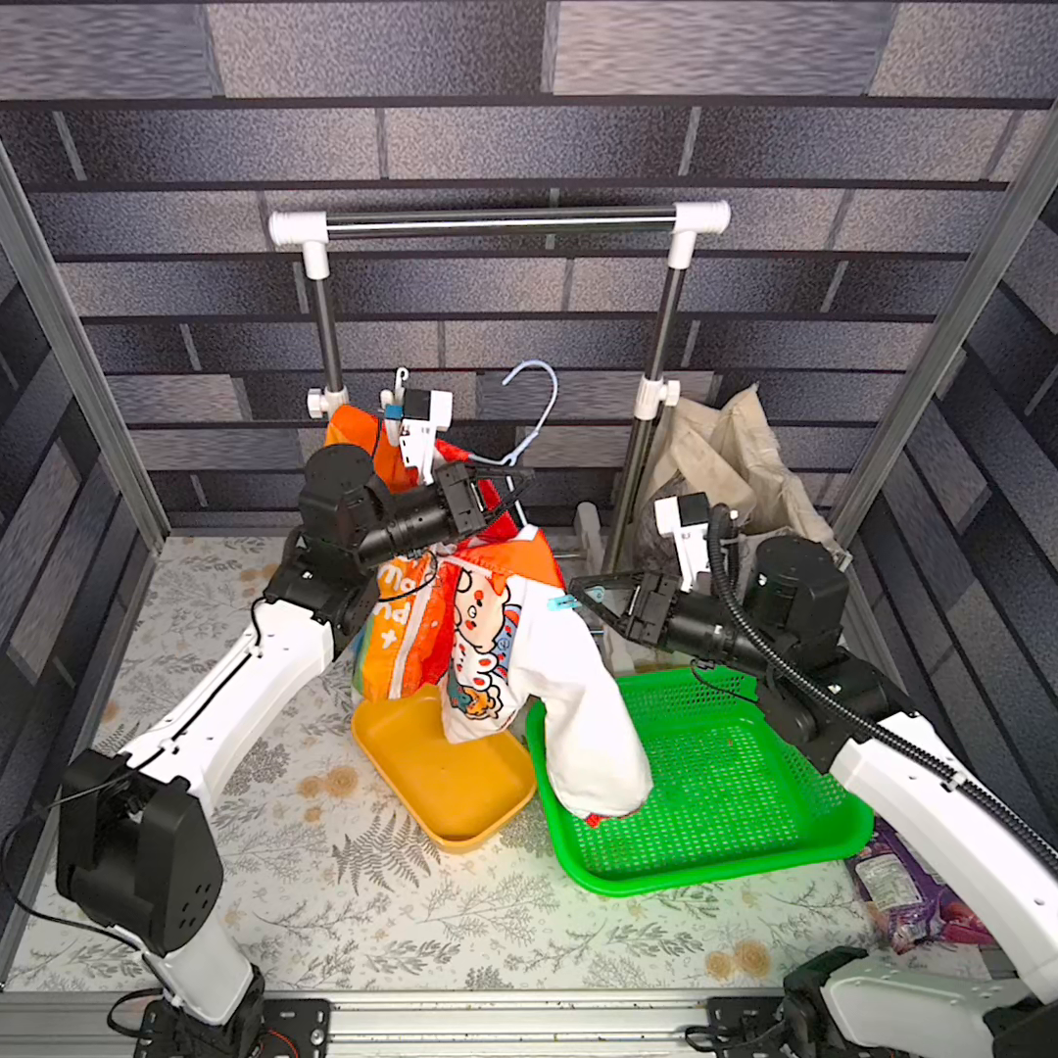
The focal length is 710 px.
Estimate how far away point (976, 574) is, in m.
0.939
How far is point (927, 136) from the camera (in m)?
0.810
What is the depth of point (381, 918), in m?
0.839
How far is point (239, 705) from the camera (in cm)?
50.9
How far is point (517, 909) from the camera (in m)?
0.842
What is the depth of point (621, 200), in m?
0.868
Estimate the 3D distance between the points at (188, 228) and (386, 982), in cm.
92.7
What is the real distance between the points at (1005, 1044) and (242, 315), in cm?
106.0
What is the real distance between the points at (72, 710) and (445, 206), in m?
0.842
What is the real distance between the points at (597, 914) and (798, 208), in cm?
89.2
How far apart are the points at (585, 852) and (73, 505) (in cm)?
84.9
